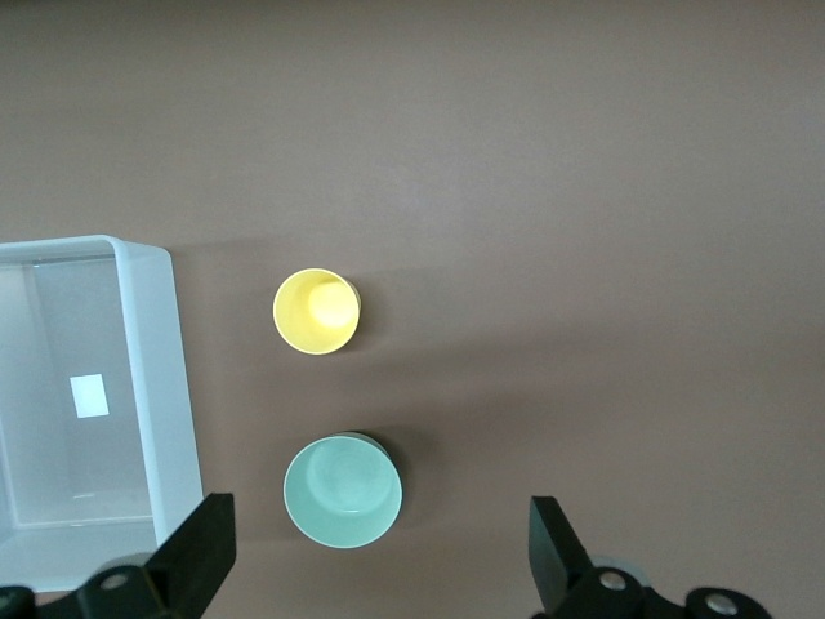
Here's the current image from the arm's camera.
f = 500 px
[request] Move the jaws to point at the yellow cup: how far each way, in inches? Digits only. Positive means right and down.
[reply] (-3.7, -1.5)
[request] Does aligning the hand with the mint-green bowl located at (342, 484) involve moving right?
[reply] No
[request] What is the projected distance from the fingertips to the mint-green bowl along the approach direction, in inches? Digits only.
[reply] 14.6
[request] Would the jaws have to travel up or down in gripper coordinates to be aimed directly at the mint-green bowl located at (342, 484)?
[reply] down
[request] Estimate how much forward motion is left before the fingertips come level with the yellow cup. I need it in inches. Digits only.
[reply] 14.2
